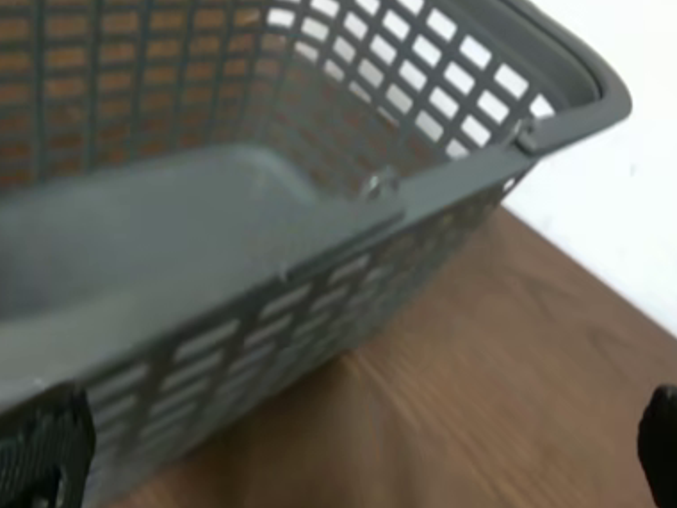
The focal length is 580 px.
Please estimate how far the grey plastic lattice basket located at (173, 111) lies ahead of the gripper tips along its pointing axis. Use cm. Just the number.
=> 39.5
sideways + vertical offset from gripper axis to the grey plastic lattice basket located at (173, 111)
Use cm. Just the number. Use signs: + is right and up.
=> (-15.6, -6.3)
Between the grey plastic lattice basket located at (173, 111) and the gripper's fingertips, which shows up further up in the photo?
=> the grey plastic lattice basket located at (173, 111)
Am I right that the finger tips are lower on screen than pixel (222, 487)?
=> no
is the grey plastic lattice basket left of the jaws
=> yes
